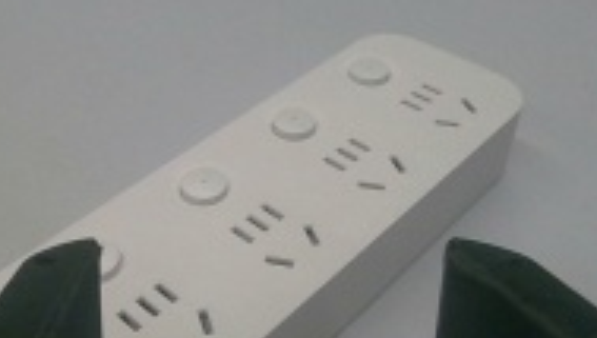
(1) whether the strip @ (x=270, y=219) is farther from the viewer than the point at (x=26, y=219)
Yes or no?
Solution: no
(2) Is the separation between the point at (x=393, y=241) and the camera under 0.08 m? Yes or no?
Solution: no
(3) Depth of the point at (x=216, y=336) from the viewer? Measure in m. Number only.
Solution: 0.163
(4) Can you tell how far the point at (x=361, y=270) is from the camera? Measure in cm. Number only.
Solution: 19.6
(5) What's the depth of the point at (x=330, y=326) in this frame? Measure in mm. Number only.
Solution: 196
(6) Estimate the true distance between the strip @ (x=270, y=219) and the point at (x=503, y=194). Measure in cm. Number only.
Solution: 10.3
